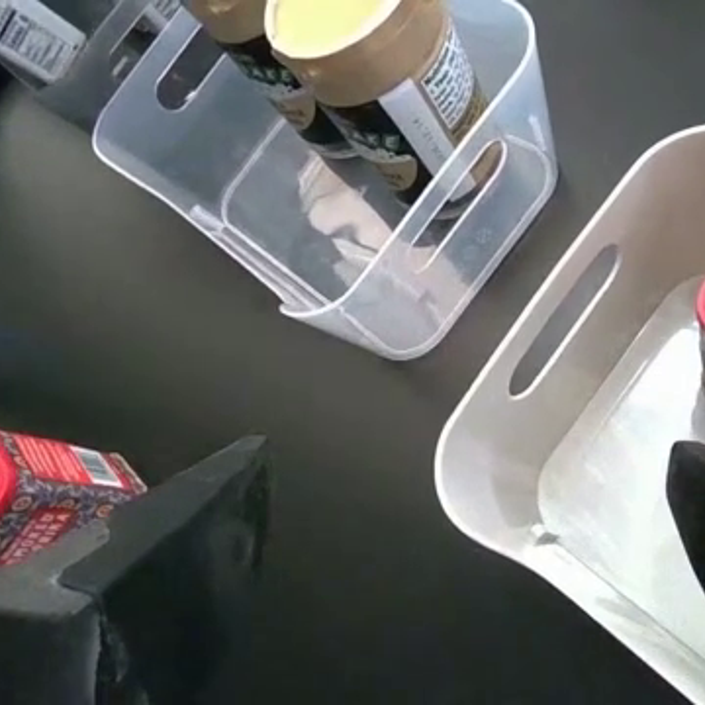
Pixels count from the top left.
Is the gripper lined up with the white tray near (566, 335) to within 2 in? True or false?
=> true
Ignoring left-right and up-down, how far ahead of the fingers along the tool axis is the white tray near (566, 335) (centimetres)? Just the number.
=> 10.2
